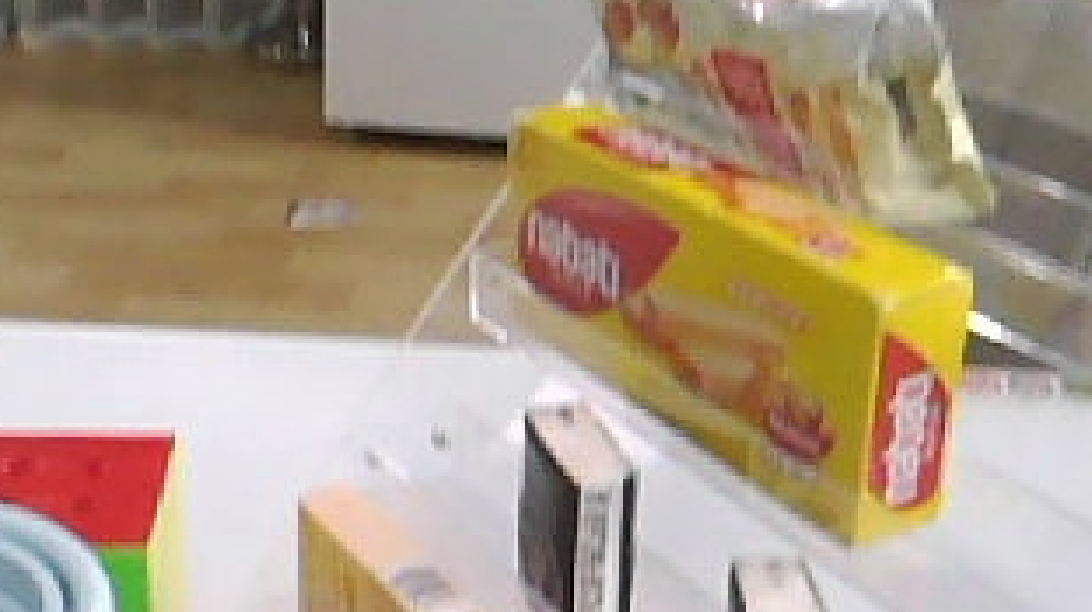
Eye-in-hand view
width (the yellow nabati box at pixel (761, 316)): 9.0cm
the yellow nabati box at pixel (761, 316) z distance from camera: 54.1cm
